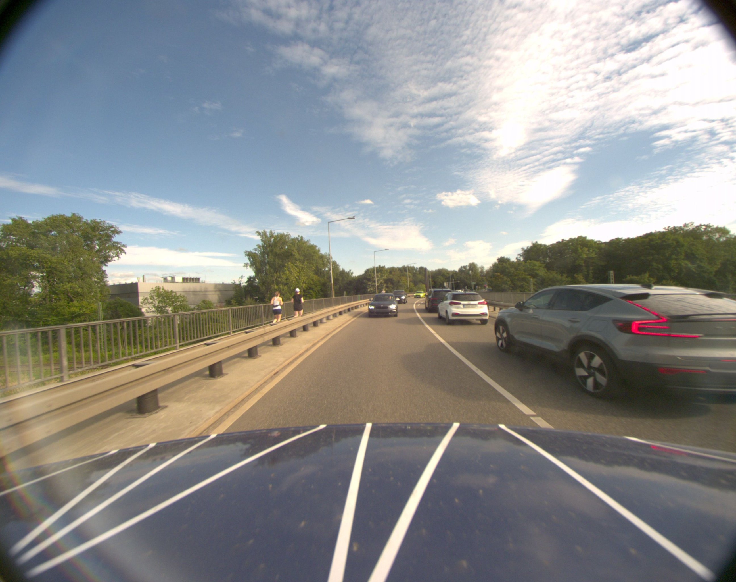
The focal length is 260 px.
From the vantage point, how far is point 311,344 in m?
8.03

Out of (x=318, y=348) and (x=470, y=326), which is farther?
(x=470, y=326)

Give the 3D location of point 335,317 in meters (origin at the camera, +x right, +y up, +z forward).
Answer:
(-1.95, -1.38, 15.00)

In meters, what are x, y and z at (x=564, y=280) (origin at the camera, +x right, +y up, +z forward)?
(51.67, 3.58, 68.50)

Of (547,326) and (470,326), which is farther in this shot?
(470,326)

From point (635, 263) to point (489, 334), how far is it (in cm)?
8695

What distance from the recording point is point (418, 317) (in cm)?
1598

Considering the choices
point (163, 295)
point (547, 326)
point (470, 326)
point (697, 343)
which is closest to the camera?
point (697, 343)

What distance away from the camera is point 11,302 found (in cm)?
5841

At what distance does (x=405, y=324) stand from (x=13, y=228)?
10084cm

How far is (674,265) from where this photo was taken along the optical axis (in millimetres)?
62149

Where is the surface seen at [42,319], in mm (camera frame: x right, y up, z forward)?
(-75555, -6009, 59716)

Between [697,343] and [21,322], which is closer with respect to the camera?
[697,343]

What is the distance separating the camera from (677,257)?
63.9m

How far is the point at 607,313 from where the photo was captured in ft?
11.6

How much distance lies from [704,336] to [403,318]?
1296 cm

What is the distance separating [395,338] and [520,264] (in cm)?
8155

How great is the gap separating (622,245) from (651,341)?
3999 inches

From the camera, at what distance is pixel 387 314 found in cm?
1615

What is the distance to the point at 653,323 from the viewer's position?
298cm

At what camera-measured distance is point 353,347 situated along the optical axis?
774 cm

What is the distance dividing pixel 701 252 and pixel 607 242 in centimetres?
1876

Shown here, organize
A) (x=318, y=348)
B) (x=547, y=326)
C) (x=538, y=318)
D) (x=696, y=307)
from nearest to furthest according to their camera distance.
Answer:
(x=696, y=307)
(x=547, y=326)
(x=538, y=318)
(x=318, y=348)
